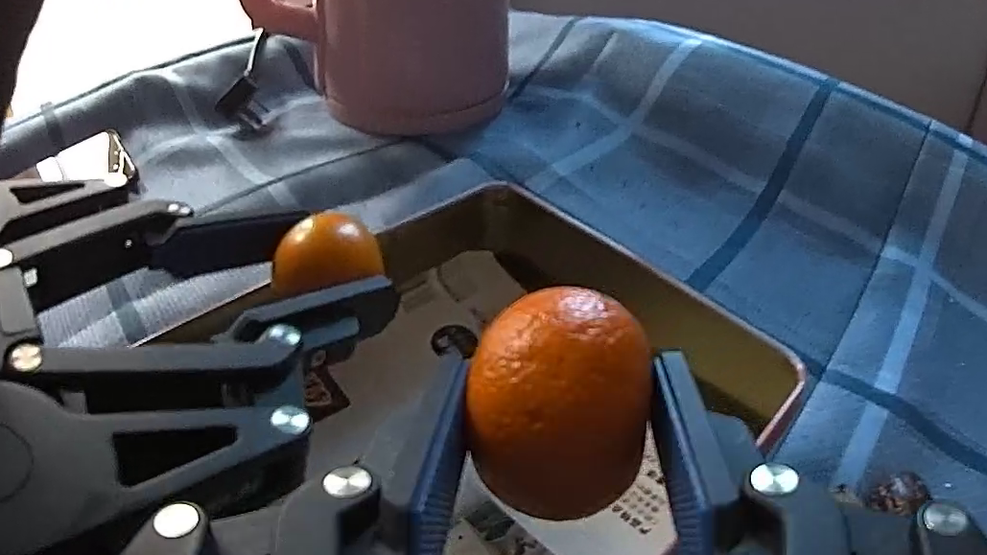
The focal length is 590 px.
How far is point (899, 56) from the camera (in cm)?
162.0
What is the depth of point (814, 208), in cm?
32.1
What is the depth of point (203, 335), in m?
0.17
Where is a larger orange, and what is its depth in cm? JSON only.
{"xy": [557, 400], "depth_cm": 9.7}
